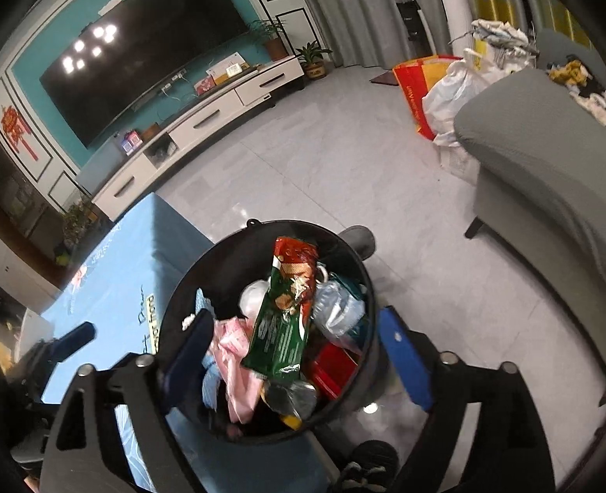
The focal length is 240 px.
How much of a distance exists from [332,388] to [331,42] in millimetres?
2635

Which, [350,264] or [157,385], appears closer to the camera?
[157,385]

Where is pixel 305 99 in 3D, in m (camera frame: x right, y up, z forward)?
(0.023, 1.132, 1.600)

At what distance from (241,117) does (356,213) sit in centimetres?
146.1

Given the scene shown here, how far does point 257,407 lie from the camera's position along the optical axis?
0.199 metres

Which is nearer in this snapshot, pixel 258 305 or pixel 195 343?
pixel 195 343

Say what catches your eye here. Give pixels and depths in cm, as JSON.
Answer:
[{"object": "round black trash bin", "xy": [209, 266], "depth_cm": 27.0}]

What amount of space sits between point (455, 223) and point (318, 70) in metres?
1.963

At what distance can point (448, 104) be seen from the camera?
0.518 meters

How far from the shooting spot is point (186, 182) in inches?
57.99

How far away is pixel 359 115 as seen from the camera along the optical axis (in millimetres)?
1177

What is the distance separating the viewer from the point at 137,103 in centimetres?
132.9

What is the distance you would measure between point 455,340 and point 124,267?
72.0 centimetres

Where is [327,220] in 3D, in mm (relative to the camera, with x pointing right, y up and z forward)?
(83, 89, 813)

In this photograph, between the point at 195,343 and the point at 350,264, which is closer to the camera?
the point at 195,343

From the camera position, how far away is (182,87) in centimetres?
146.9

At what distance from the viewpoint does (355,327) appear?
7.60 inches

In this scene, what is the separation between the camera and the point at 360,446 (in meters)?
0.377
